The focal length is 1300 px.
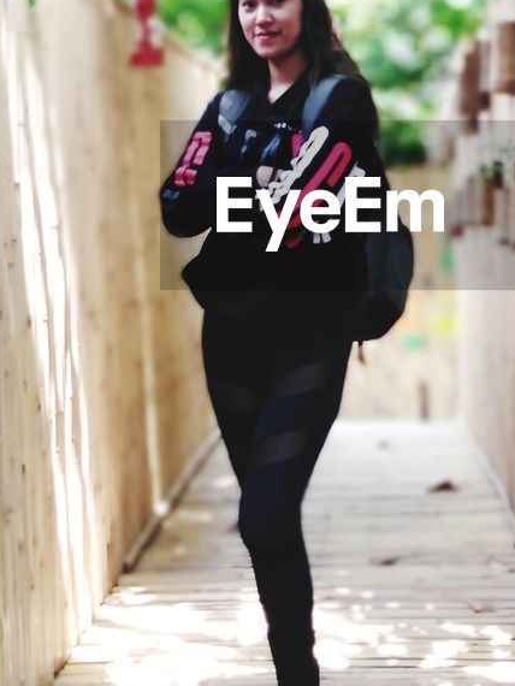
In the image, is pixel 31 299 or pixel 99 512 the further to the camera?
pixel 99 512

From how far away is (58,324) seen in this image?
3274 mm

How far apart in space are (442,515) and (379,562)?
70 centimetres

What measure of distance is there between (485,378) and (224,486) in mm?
1282

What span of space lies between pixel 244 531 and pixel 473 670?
0.94 metres

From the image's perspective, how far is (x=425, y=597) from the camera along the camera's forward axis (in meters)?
3.58

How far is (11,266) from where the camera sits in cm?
281

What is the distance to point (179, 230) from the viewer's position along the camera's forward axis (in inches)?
95.5

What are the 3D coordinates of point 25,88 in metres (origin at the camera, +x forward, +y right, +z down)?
(3.06, -0.55, -0.60)

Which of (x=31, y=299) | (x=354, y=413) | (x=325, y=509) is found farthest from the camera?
(x=354, y=413)

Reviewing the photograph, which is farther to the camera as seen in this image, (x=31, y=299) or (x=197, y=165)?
(x=31, y=299)

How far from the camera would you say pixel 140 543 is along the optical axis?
426 cm

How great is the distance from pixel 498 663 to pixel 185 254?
3244 mm

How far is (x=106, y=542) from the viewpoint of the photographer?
12.2 feet

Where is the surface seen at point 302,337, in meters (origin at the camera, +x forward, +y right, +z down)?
(2.34, 0.08, -0.01)

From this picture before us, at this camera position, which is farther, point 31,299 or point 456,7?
point 456,7

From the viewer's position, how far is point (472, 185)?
558cm

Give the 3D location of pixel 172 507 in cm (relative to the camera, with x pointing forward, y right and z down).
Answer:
(506, -32, 62)

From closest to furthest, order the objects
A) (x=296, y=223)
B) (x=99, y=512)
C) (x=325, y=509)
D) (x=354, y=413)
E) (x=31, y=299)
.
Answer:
(x=296, y=223) < (x=31, y=299) < (x=99, y=512) < (x=325, y=509) < (x=354, y=413)

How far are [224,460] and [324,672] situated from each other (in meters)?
3.31

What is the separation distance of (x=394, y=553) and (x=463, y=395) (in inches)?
139

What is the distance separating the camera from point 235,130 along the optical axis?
7.89ft

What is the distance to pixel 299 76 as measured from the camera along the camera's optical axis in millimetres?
2408
